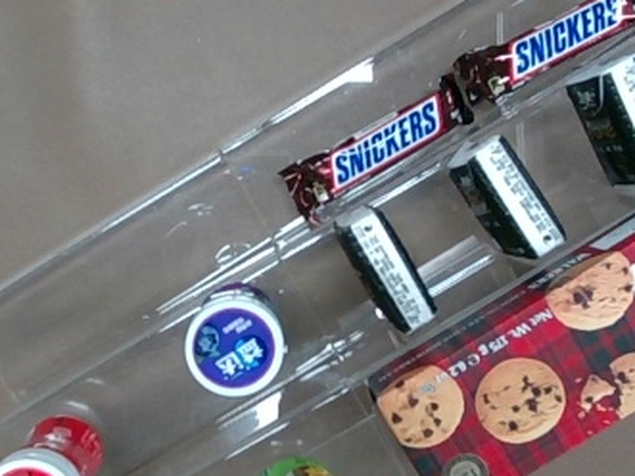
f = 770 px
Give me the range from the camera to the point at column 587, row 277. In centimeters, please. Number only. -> 41.1
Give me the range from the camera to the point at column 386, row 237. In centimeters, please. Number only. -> 42.1
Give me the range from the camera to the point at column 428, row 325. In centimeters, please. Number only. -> 45.2
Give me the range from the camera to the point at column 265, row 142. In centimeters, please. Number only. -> 56.1
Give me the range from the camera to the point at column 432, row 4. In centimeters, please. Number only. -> 56.4
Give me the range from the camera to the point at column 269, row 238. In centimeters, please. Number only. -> 57.2
